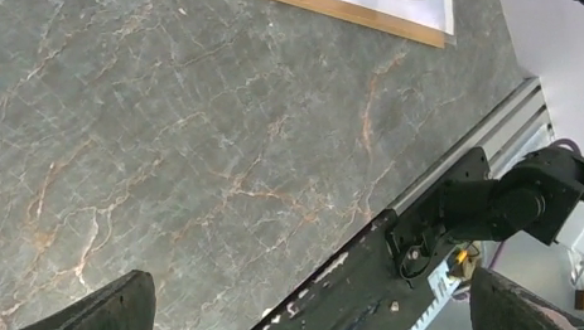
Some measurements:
Relative to the camera, point (432,14) sits at a depth of 59.4 centimeters.
Point (410,98) and point (68,137) sit about 34.6 centimeters from each other.
Of point (231,146) and point (339,35), the camera is farther from point (339,35).
The distance between the camera and point (260,189) comes out to 42.0 centimeters.
